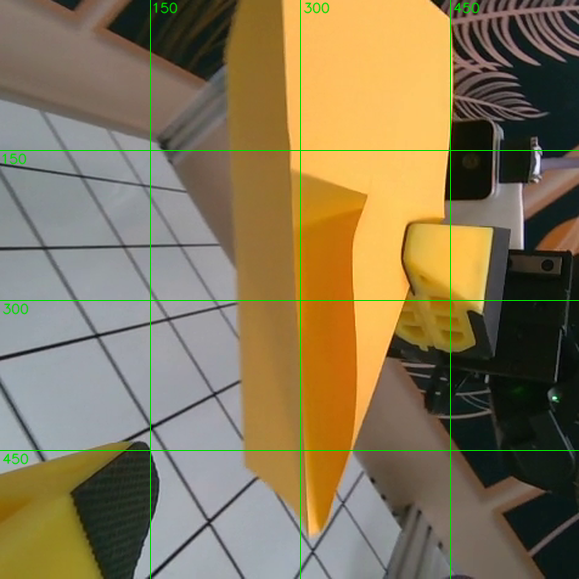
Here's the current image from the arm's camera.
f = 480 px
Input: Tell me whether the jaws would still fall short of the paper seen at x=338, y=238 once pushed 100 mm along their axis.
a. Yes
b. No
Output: b
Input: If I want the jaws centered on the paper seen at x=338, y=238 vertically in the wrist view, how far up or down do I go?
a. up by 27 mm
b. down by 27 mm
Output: a
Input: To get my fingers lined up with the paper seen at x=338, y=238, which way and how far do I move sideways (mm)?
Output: Left by 7 mm
